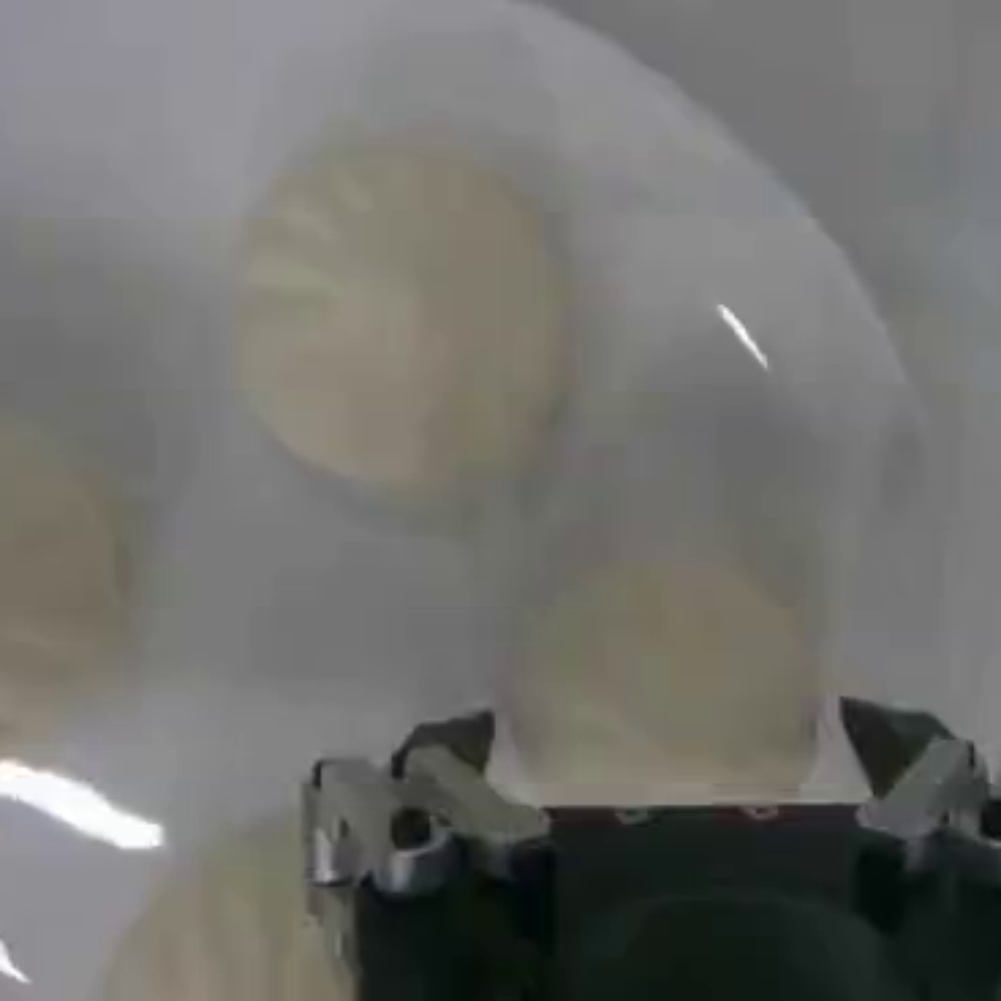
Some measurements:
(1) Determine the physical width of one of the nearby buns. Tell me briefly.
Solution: 77 millimetres
